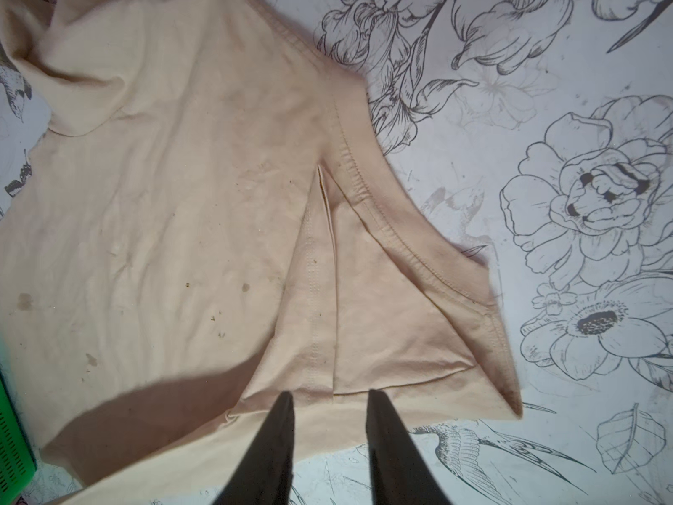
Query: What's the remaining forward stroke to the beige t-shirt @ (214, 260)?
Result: Looks like 0.174 meters.
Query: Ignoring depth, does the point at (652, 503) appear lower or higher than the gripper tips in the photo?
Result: The point at (652, 503) is lower in the photo.
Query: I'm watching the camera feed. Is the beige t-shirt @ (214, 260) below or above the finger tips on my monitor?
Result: The beige t-shirt @ (214, 260) appears above the finger tips in the 2D image.
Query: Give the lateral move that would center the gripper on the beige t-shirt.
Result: 0.115 meters left, more or less.
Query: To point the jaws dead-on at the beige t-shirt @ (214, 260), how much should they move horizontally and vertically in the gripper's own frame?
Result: The gripper should go 0.115 meters left and 0.043 meters down.
